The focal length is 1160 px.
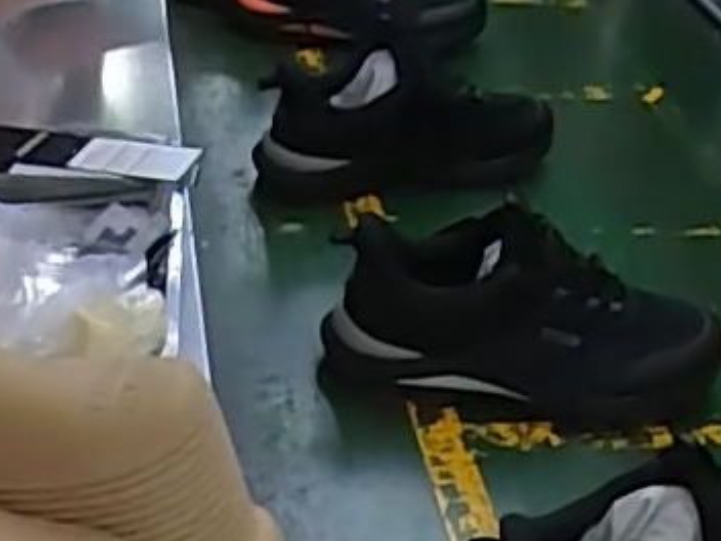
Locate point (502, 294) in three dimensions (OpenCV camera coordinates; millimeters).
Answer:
(106, 18, 856)

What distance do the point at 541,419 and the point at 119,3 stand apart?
33.11 inches

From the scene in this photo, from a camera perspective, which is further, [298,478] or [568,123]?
[568,123]

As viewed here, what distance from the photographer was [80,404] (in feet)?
1.965

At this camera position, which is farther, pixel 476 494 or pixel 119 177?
pixel 119 177

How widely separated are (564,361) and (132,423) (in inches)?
15.23

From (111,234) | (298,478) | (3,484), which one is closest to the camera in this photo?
(3,484)

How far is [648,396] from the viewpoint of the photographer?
88.8 cm

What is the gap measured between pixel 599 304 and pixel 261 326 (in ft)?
0.902

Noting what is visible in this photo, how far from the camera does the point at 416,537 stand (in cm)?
78.4

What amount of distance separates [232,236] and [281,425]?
0.274 metres

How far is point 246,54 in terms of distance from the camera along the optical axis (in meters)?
1.455

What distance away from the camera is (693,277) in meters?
1.057

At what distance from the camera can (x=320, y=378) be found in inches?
37.25

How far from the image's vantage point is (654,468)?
671mm

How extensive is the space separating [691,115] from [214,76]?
58.6cm

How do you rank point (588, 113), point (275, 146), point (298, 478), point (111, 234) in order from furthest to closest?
1. point (588, 113)
2. point (275, 146)
3. point (111, 234)
4. point (298, 478)

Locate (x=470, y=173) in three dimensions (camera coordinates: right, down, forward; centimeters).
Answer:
(10.6, -9.4, 111.9)

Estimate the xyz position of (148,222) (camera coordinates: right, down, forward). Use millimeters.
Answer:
(-173, -39, 947)

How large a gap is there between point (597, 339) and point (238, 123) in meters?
0.615

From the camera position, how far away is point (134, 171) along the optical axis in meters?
0.967

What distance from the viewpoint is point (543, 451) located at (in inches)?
34.77

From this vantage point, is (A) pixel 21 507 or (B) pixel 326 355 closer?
(A) pixel 21 507
